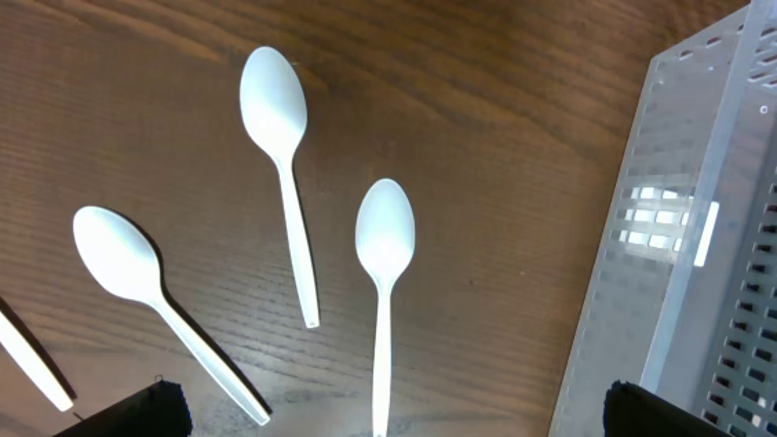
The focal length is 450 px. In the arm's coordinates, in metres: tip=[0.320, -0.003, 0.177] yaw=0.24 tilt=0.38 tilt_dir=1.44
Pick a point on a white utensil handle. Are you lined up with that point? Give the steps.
White utensil handle: pixel (15, 343)
Going straight down, the gripper lands at: (345, 271)
Gap right in the image ≈ -0.194 m
Gap up in the image ≈ -0.042 m
Image right, in the arm's axes = (cos(yaw), sin(yaw)) = (cos(0.24), sin(0.24)) = (0.971, 0.238)
Image up, in the arm's axes = (-sin(yaw), cos(yaw)) = (-0.238, 0.971)
Move = gap right × image right + gap up × image up = -0.194 × (0.971, 0.238) + (-0.042) × (-0.238, 0.971) = (-0.178, -0.087) m
Target = tip + move = (0.320, -0.003) + (-0.178, -0.087) = (0.142, -0.090) m
Distance to move = √((-0.178)² + (-0.087)²) = 0.198 m
Lined up (within 0.02 m)? 0.198 ≥ 0.02, so no
